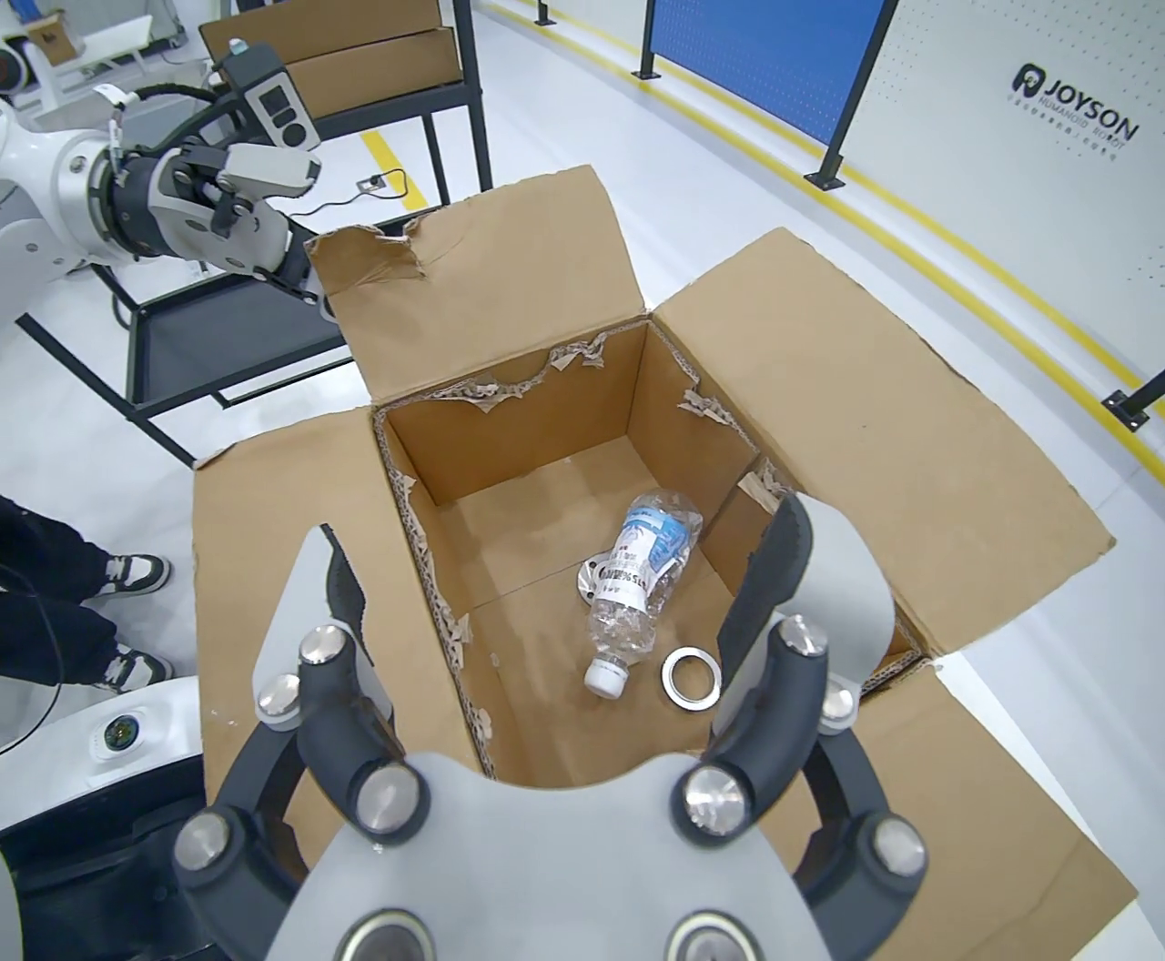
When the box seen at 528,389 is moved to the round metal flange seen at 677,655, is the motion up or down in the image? down
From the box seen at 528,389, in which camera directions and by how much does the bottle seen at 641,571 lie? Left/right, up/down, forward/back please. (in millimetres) 91 millimetres to the right, 148 millimetres down and 18 millimetres back
